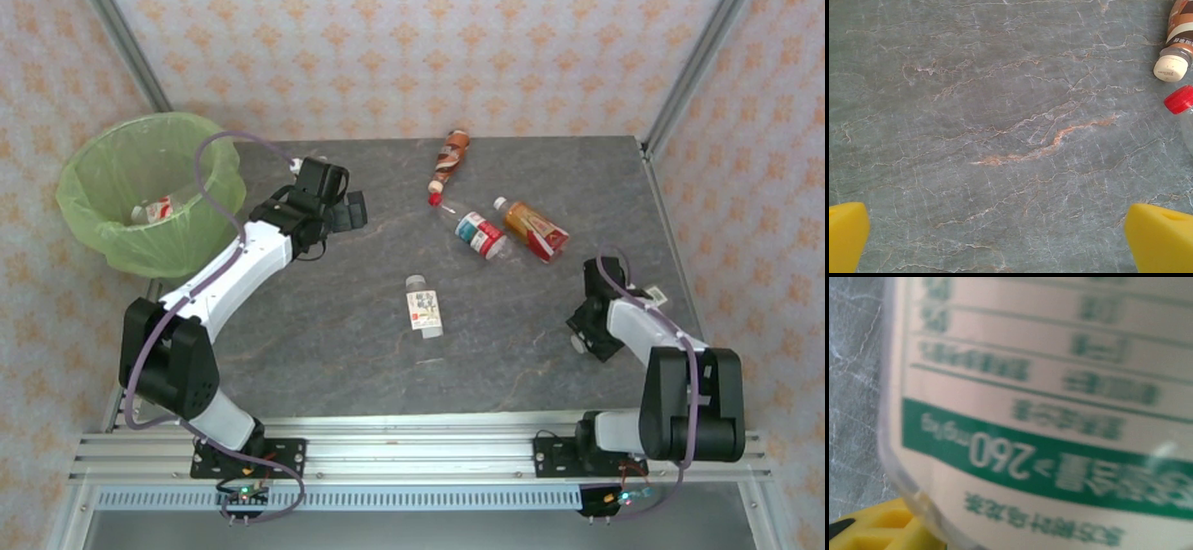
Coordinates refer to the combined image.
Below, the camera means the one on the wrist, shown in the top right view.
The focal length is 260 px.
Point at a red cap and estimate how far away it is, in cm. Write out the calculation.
Position in the image: (1182, 98)
Edges: (1176, 90), (1188, 109)
Apparent size = sqrt((1188 - 1176)^2 + (109 - 90)^2) = 22 px
Actual size ≈ 2.3 cm
Depth = focal length * actual size / apparent size = 260 * 2.3 / 22 = 27.2 cm
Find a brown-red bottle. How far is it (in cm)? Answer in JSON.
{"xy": [1188, 6], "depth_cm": 31.0}
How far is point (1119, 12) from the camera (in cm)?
35.1
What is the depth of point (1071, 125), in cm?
29.4
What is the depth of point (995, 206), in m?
0.26
